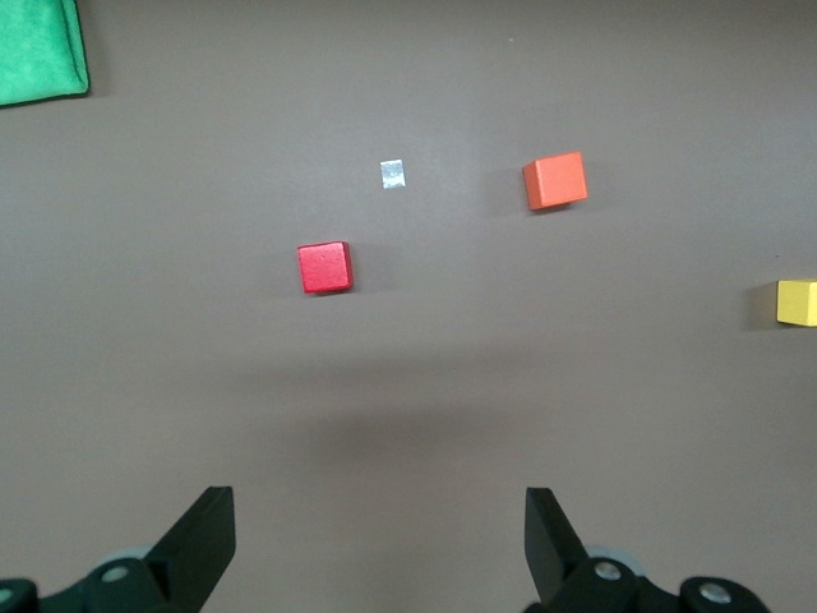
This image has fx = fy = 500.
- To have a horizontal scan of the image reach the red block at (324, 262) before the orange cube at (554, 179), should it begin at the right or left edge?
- left
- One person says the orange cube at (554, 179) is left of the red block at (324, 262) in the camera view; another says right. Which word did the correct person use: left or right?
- right
